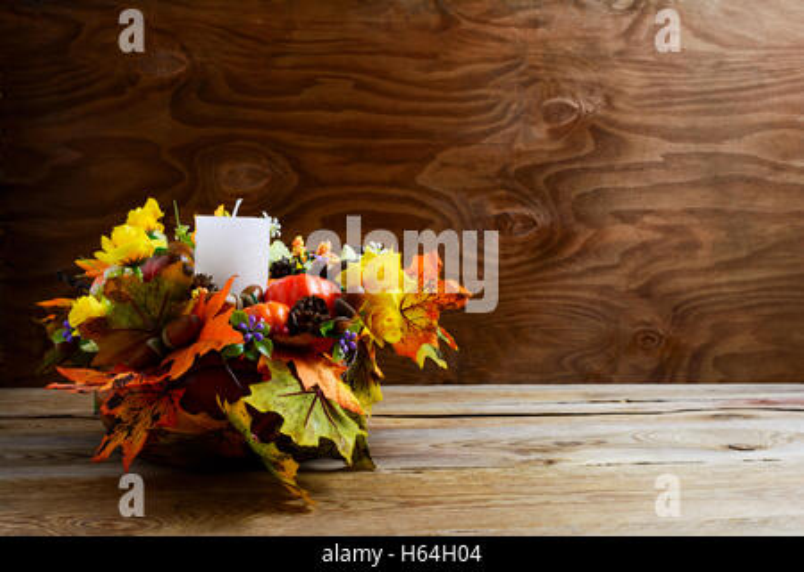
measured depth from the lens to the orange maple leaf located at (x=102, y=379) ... 27.5 inches
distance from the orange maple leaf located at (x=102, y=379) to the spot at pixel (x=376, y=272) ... 9.8 inches
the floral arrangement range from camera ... 27.3 inches
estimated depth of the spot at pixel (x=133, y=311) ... 26.9 inches
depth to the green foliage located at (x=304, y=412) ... 27.3 inches
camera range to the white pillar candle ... 30.3 inches
